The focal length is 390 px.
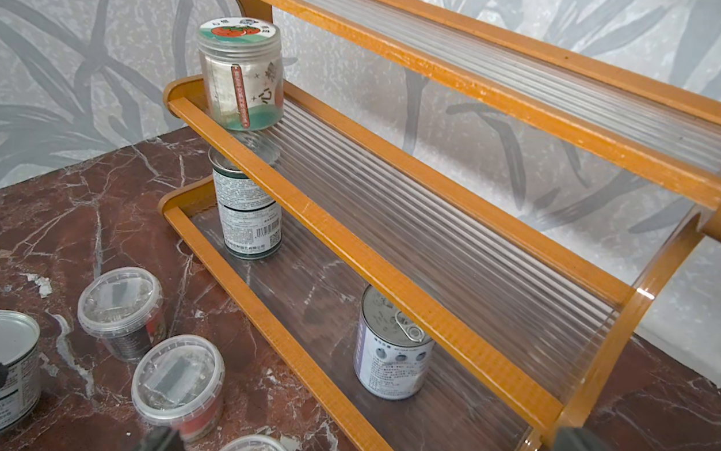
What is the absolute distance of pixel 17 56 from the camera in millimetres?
566

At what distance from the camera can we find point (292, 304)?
0.446 m

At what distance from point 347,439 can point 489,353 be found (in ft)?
0.589

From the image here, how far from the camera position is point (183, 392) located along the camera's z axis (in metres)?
0.319

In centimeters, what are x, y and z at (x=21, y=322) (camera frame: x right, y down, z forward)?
(-28.6, 7.6, 33.3)

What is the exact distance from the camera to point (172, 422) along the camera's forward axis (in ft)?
0.996

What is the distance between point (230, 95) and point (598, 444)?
1.333 feet

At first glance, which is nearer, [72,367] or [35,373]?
[35,373]

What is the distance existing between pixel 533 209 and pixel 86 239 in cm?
60.2

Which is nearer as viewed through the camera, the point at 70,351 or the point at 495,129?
the point at 70,351

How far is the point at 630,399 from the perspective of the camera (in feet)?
1.340

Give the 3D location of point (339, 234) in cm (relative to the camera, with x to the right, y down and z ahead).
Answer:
(-1.7, 0.7, 32.0)

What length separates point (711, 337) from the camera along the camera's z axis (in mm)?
450

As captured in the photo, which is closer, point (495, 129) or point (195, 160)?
point (495, 129)

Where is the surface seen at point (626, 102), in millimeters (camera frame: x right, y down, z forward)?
(155, -66, 222)

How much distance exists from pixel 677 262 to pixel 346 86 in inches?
22.76

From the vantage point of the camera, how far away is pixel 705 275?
0.430m

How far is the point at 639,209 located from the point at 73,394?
0.626 meters

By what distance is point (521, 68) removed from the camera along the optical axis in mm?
243

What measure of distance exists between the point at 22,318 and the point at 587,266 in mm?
472

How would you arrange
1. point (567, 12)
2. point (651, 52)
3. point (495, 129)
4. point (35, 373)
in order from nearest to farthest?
point (35, 373) < point (651, 52) < point (567, 12) < point (495, 129)

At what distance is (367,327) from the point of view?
33.1 cm

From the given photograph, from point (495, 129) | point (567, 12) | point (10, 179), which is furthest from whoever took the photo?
point (10, 179)
